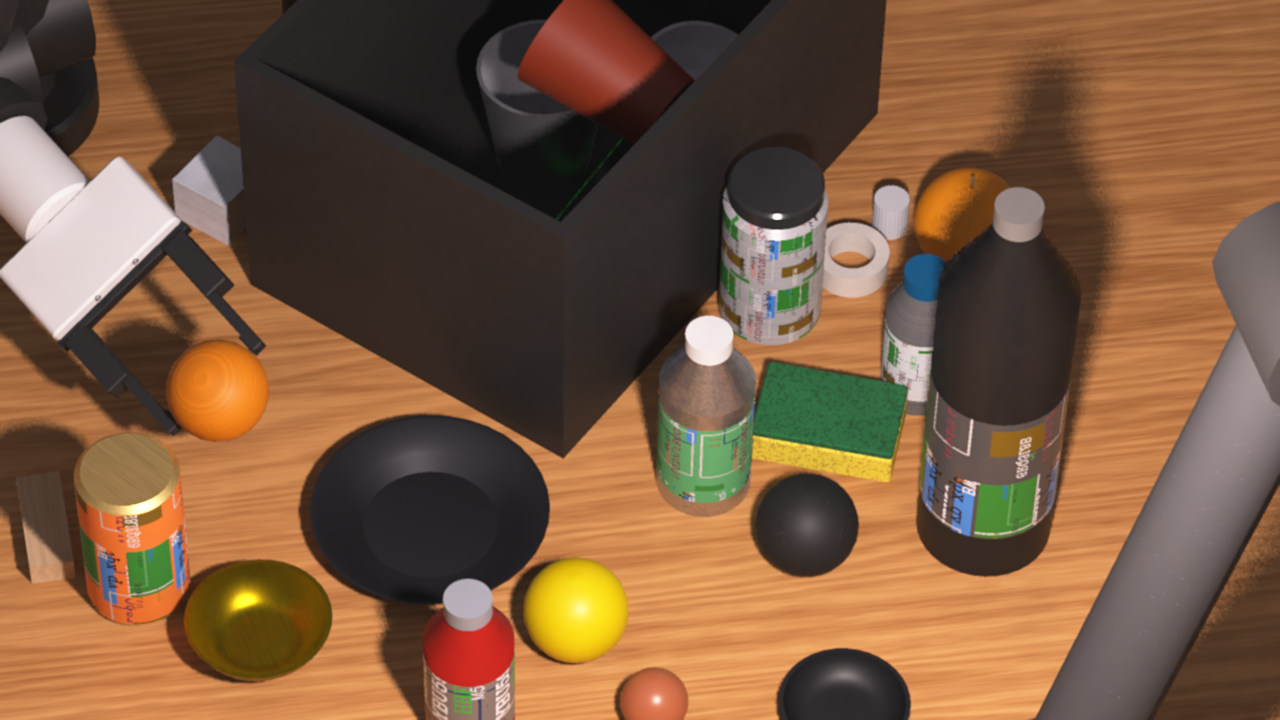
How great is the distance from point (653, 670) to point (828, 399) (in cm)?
25.6

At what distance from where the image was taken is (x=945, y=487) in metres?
3.031

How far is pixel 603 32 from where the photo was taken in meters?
3.158

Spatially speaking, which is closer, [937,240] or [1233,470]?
[1233,470]

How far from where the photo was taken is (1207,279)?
324.8cm

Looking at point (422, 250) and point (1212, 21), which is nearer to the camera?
point (422, 250)

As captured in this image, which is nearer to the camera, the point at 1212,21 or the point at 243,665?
the point at 243,665

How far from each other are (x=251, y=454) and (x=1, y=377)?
0.181m

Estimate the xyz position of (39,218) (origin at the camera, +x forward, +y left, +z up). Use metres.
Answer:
(3.099, 0.390, 0.092)

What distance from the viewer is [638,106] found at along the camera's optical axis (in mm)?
3155

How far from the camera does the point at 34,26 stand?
10.556 feet

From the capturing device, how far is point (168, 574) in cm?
301.6

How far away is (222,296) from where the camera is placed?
121.34 inches

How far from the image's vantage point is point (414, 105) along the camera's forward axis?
10.818 feet

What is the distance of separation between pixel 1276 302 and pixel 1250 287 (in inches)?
0.85

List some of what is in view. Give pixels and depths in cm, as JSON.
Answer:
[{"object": "ball", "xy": [807, 525], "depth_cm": 303.1}, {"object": "cup", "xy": [603, 68], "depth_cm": 315.4}]

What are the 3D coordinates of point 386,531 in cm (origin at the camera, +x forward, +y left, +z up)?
(309.3, 16.4, -11.1)

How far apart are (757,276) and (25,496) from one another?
19.67 inches
